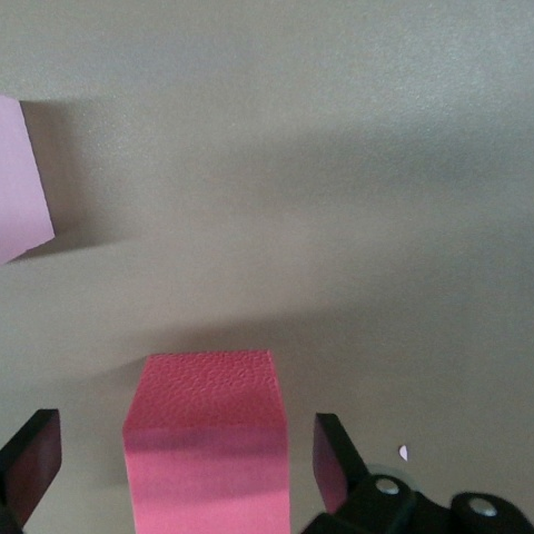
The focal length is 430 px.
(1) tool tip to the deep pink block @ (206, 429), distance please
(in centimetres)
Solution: about 2.3cm
